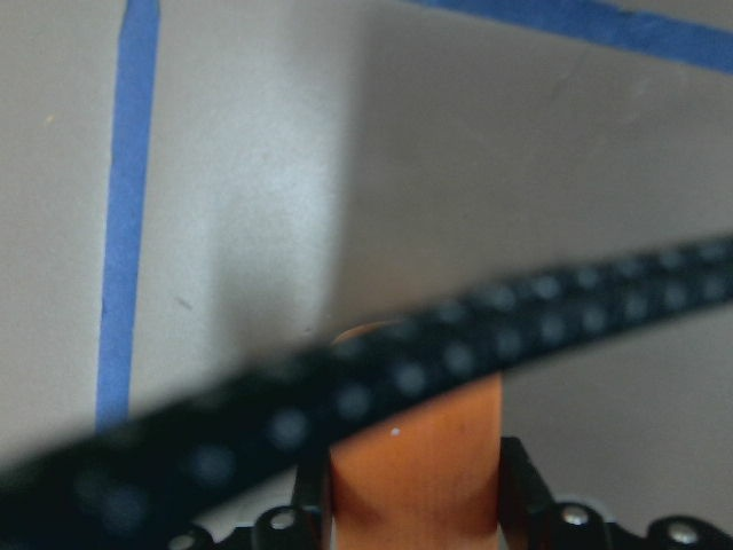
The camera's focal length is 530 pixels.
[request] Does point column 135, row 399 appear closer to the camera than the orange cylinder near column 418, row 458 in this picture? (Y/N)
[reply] N
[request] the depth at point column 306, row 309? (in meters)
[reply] 0.159
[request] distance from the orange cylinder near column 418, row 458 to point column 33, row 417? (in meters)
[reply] 0.127
